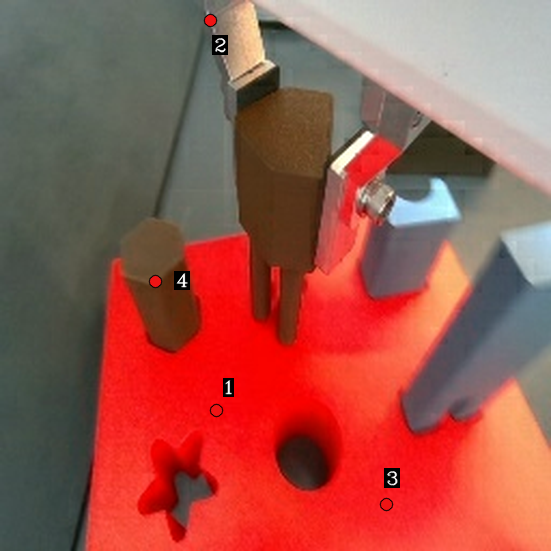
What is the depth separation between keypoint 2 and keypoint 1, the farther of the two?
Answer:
0.064 m
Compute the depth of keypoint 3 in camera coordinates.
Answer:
0.160 m
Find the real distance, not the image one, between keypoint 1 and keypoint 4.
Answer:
0.063 m
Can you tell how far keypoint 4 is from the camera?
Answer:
0.157 m
